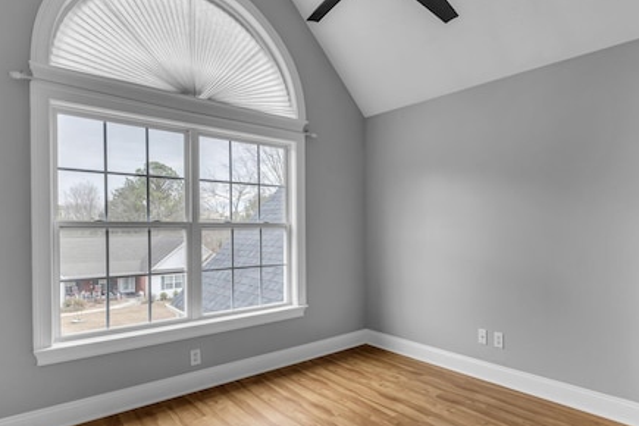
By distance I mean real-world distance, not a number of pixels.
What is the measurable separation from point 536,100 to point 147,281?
327 cm

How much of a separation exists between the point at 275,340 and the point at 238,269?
2.42 ft

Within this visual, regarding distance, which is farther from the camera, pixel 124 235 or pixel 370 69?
pixel 370 69

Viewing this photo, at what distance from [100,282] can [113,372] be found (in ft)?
2.09

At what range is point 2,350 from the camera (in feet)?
8.30

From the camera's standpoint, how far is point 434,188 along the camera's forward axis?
3522 millimetres

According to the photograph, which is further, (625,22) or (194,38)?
(194,38)

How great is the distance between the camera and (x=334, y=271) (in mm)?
4006

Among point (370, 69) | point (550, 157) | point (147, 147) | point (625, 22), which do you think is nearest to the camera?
point (625, 22)

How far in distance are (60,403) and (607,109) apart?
4091 mm

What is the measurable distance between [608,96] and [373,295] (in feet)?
9.14

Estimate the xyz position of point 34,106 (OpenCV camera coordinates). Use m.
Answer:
(-1.72, -0.65, 2.66)

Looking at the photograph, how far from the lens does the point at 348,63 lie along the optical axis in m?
3.90

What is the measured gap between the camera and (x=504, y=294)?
2.91 meters

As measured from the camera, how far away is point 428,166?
3.58 meters

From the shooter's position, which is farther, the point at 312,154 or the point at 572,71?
the point at 312,154

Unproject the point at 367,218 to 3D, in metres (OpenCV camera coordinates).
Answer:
(0.57, 0.07, 4.24)

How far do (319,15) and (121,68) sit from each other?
4.91 feet

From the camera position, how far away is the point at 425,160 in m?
3.61

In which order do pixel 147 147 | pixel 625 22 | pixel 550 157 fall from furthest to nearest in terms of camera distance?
pixel 147 147
pixel 550 157
pixel 625 22

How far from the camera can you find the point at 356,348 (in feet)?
13.1

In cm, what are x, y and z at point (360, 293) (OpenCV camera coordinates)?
(49, 90, 419)

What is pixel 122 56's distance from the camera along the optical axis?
3059 mm
